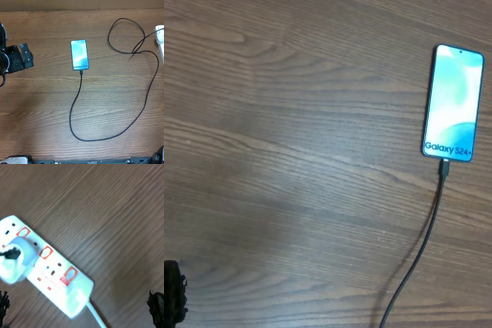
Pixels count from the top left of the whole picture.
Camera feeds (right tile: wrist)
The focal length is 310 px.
How long is the phone @ column 454, row 103 in reality (inches)? Leave out the unit.
=> 6.2
How far apart are the charger @ column 433, row 222 and the phone @ column 454, row 103 in real space, point to point (inches)? Leave out the unit.
=> 6.6
What's the depth of the phone @ column 454, row 103 in this frame (inches)? Leave out the unit.
=> 16.9
